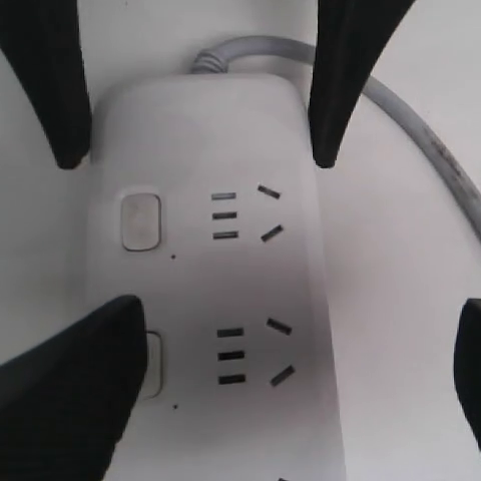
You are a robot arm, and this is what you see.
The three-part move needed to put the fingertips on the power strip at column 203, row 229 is 1.2 inches left, 0.6 inches up and 1.9 inches forward.
